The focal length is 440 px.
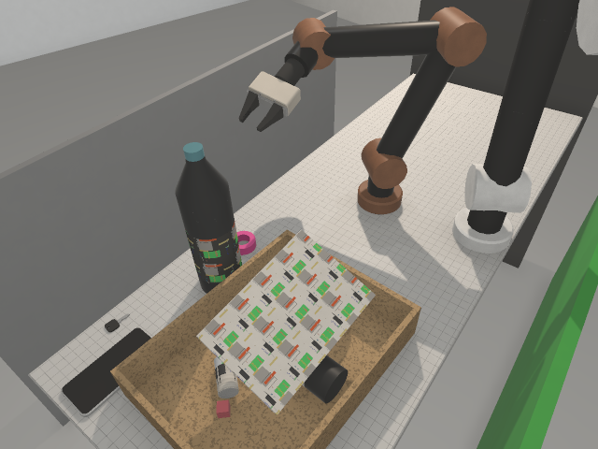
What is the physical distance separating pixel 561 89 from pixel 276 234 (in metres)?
0.980

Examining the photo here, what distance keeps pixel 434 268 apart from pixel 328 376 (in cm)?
35.4

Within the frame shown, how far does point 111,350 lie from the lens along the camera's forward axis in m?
0.772

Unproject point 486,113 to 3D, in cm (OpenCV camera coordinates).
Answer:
(56.8, -33.6, 134.9)

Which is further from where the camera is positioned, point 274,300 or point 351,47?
point 351,47

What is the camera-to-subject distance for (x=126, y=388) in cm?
64.8

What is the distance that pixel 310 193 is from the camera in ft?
3.577

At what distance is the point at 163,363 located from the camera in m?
0.746

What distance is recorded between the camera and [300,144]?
1.798 m

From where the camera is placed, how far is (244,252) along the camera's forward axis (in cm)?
93.7

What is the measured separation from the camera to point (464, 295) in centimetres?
84.8

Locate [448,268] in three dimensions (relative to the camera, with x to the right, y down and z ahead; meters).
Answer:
(0.301, 0.090, 0.898)

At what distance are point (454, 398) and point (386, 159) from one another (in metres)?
0.864

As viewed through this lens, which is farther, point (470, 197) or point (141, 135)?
point (141, 135)

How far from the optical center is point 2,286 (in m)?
1.015

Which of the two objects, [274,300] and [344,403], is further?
[274,300]

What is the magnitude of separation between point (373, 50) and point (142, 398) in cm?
73.3
